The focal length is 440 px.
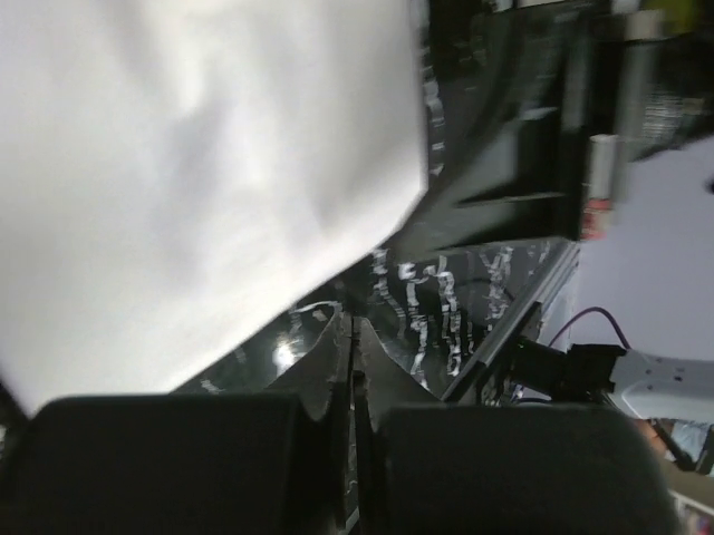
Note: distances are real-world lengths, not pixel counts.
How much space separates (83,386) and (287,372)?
0.127m

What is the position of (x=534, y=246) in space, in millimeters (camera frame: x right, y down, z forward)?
(241, -34, 592)

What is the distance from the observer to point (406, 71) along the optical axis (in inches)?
11.53

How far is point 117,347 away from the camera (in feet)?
0.594

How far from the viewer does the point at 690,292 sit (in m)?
0.707

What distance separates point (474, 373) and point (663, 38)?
418 mm

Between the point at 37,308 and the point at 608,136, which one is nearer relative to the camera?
the point at 37,308

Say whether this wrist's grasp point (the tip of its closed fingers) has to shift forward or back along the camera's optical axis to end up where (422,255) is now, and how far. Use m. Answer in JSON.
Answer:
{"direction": "forward", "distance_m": 0.060}

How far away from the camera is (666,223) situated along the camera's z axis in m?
0.681

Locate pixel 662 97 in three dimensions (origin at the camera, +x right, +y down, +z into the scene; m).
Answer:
(0.133, -0.076, 0.188)

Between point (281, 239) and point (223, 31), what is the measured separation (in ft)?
0.336

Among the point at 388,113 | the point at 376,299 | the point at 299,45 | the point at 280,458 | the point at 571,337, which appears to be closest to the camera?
the point at 280,458

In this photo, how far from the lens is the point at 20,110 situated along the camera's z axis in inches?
5.55

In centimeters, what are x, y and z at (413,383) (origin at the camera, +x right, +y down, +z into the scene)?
(1.1, 2.3, 9.0)

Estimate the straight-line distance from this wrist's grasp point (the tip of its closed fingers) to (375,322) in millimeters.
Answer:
187

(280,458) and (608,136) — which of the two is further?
(608,136)

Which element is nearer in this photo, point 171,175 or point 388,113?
point 171,175

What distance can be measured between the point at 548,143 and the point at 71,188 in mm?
195

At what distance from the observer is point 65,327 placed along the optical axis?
0.165m

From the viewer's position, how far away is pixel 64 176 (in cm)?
15.3

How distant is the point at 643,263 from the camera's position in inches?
28.97

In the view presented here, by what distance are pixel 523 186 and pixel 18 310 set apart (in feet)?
0.696

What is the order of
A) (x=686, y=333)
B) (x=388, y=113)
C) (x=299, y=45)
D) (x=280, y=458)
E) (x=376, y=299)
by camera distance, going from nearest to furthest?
1. (x=280, y=458)
2. (x=299, y=45)
3. (x=388, y=113)
4. (x=376, y=299)
5. (x=686, y=333)

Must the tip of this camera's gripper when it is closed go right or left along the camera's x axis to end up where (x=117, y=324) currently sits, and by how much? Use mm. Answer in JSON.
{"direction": "left", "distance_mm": 98}

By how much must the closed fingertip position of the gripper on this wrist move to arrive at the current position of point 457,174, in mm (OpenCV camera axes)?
(46, -63, 45)

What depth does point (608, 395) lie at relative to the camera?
1.589 ft

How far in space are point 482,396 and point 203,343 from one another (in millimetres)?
413
